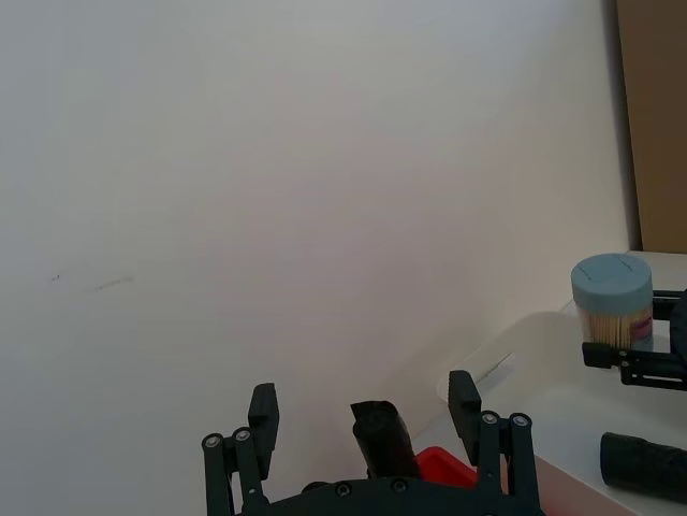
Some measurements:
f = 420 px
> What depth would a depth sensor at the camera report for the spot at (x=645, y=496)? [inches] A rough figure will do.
16
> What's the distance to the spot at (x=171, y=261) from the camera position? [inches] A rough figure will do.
15
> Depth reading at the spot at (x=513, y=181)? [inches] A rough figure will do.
25
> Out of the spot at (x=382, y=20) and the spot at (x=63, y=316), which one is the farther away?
spot at (x=382, y=20)
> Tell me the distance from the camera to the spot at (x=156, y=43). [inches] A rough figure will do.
14
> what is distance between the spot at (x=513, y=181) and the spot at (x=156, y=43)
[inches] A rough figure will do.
20
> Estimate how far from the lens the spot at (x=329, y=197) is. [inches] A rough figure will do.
18
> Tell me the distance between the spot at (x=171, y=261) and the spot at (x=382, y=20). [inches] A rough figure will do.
14
